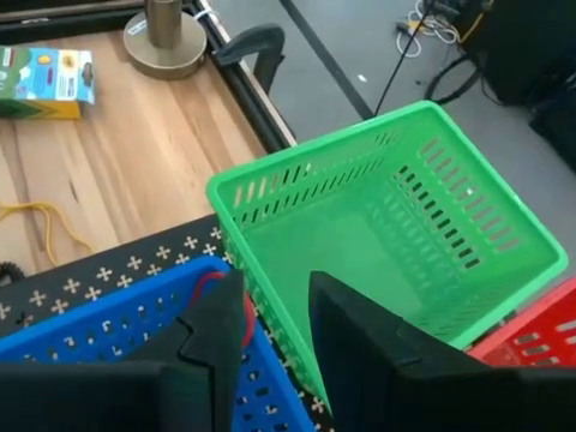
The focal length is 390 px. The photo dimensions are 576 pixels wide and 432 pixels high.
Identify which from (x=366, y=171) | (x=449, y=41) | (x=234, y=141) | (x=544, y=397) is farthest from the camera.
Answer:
(x=449, y=41)

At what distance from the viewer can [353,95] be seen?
184.5 centimetres

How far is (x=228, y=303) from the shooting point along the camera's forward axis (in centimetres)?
8.1

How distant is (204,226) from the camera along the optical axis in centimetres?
21.9

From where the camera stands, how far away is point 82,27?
0.432 meters

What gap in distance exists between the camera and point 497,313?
7.00 inches

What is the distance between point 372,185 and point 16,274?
0.930 ft

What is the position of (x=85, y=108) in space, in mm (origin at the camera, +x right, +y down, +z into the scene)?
(-214, -114, 392)

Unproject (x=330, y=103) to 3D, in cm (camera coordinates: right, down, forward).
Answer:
(18.5, -50.0, 176.9)

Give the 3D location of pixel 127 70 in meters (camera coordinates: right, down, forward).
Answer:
(-0.186, -0.169, 0.433)

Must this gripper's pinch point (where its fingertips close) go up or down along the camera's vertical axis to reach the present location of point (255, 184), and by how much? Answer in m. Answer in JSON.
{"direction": "up", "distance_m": 0.034}

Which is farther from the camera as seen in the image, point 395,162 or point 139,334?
point 395,162

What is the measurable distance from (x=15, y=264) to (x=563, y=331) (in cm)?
37.2

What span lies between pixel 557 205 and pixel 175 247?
80.24 inches

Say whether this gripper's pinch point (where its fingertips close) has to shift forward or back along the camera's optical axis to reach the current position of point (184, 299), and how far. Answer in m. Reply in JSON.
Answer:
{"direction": "forward", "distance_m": 0.051}

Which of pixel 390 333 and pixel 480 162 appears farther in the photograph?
pixel 480 162

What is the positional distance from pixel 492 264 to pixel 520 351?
0.051 m

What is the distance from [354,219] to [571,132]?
2.193 metres

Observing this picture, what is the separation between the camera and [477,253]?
238mm

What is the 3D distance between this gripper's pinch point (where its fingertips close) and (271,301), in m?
0.042

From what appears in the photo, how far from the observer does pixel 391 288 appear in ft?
0.772

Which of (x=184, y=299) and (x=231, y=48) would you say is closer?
(x=184, y=299)

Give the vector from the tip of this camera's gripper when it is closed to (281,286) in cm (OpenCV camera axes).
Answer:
(-0.3, 1.9, 10.5)

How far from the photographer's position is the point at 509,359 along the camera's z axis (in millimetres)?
233

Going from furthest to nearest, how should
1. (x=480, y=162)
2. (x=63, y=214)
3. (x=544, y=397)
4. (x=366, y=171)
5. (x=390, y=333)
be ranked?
(x=63, y=214) → (x=366, y=171) → (x=480, y=162) → (x=390, y=333) → (x=544, y=397)

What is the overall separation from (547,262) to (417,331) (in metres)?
0.174

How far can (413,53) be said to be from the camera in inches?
84.45
